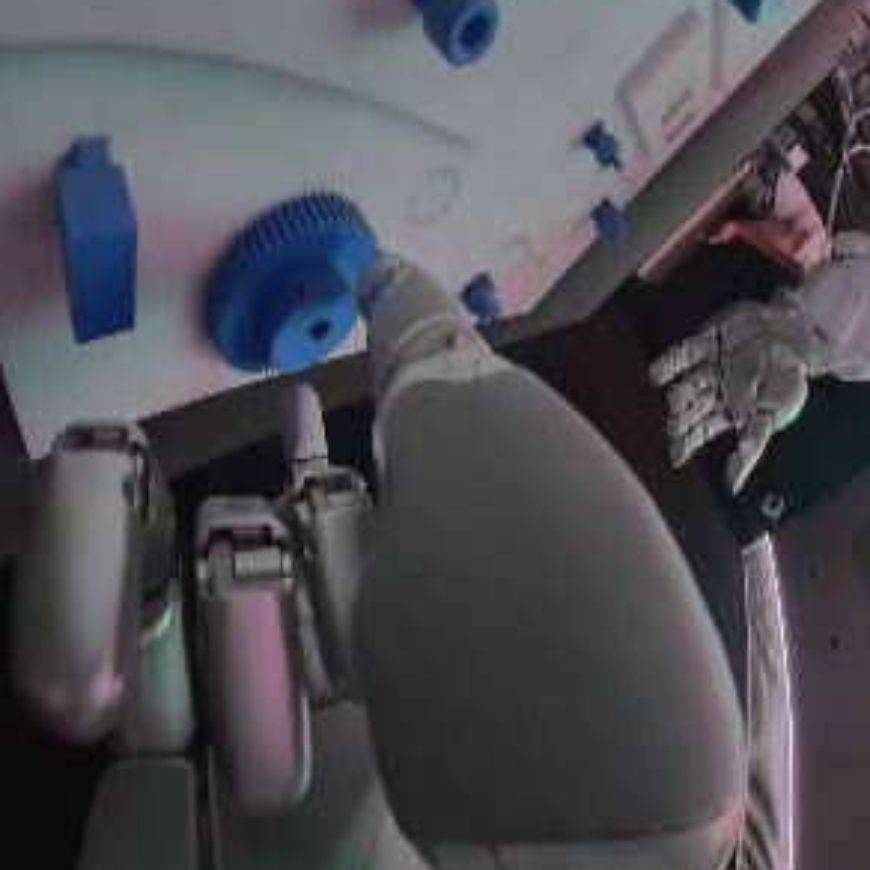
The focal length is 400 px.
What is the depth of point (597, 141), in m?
0.17
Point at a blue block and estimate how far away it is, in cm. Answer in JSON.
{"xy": [87, 233], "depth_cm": 5.0}
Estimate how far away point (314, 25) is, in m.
0.07
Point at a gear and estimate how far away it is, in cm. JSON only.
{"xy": [290, 281], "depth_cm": 11.5}
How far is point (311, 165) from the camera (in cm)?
10.1
